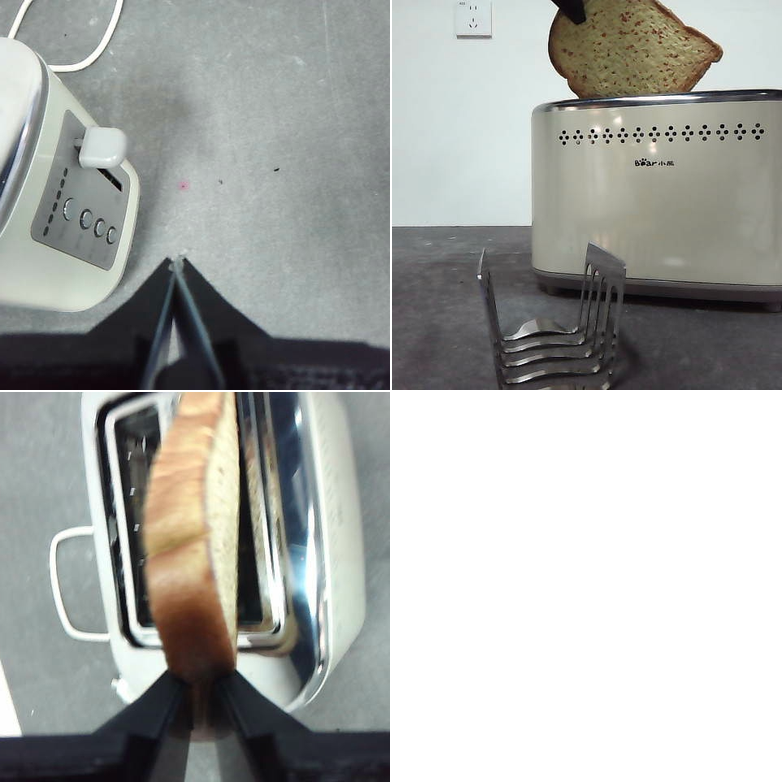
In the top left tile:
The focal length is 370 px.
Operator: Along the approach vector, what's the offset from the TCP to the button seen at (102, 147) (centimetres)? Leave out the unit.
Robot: 11.4
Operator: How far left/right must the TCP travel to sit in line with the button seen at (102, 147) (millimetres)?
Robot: 50 to the left
